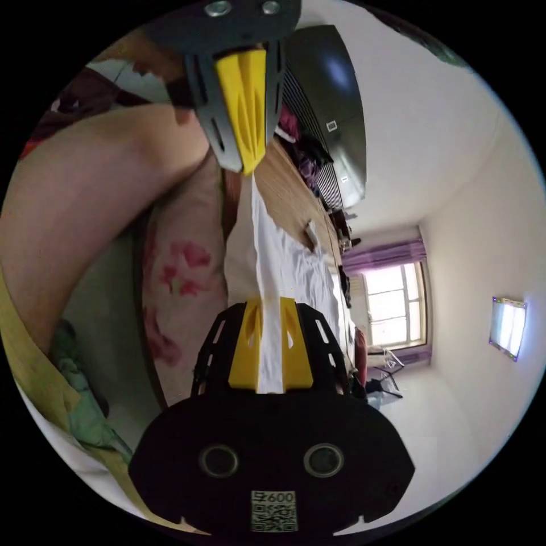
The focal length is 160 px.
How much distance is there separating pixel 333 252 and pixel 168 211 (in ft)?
4.747

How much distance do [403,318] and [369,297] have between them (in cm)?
133.3

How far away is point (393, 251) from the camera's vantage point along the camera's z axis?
3.876m

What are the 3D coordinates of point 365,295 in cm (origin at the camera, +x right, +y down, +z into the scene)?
(289.2, 53.3, 448.2)

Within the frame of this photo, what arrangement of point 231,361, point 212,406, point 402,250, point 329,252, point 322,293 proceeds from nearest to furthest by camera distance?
point 212,406, point 231,361, point 322,293, point 329,252, point 402,250

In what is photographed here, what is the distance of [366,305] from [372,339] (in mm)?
1147

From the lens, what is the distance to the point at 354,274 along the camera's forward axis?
4.555 meters

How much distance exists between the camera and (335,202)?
2286mm

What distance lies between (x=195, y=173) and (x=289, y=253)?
1.007 feet

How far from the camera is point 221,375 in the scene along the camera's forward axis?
0.060 metres

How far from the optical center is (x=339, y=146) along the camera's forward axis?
118.3 centimetres

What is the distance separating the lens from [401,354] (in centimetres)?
365.0

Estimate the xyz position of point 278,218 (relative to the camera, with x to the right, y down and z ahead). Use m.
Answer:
(0.019, -0.174, 0.444)

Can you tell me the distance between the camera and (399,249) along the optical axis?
3794 millimetres

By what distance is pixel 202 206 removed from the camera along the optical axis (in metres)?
0.246

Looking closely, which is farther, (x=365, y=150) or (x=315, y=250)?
(x=365, y=150)

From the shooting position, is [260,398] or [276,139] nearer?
[260,398]

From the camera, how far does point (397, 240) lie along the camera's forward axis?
12.597 ft

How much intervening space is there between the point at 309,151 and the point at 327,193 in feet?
4.144

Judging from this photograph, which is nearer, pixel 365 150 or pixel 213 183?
pixel 213 183

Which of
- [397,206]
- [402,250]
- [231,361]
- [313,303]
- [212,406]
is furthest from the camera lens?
[402,250]

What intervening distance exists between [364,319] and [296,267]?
5.056m

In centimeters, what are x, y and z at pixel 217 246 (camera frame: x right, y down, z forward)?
(-8.6, -4.9, 23.8)
